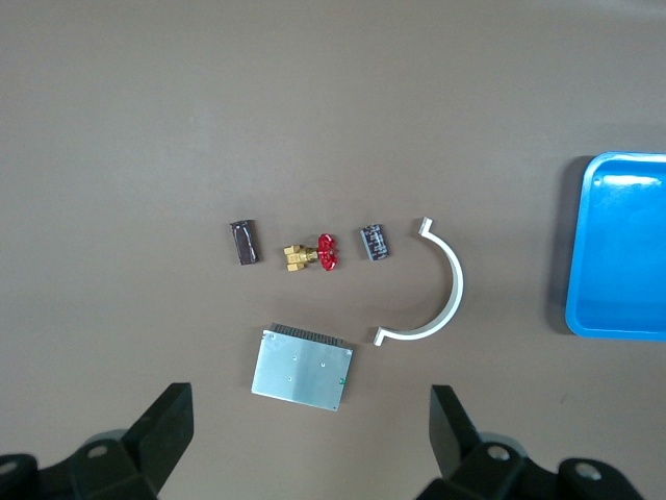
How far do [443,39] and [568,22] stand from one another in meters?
0.173

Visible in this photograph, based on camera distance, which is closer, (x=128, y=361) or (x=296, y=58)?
(x=296, y=58)

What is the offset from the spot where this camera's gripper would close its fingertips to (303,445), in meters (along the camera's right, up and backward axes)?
(-0.042, -0.240, -0.472)

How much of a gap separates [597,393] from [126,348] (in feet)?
2.408

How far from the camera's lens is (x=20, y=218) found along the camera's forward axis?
1.938 ft

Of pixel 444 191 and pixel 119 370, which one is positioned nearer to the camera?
pixel 444 191

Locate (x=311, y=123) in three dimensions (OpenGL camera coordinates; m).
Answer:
(-0.035, 0.185, -0.571)

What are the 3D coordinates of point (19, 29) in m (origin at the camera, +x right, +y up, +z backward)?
(-0.439, 0.311, -0.556)

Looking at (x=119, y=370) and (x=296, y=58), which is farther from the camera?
(x=119, y=370)

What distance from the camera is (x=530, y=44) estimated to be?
55.5 centimetres

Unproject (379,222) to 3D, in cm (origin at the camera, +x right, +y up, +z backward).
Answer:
(6.2, 4.7, -58.9)

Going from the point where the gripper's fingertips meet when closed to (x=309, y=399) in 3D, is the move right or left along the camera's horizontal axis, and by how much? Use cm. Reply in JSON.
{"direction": "left", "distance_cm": 2.9}

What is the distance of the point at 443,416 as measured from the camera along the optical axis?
12.9cm

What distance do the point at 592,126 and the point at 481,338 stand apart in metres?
0.344

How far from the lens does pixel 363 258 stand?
23.49 inches

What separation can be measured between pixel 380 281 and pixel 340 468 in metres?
0.309

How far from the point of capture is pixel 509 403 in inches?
24.63

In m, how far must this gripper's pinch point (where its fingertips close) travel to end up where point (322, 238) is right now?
0.402

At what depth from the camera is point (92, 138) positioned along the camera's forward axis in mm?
575

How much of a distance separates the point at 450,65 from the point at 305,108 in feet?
0.691

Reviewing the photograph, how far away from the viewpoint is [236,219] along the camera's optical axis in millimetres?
590

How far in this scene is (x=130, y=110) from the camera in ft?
1.869

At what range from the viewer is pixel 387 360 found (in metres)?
0.617

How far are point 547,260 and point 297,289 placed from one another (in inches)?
14.75

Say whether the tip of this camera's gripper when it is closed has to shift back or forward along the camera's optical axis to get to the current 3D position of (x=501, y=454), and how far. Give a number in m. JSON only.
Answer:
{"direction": "back", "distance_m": 0.061}
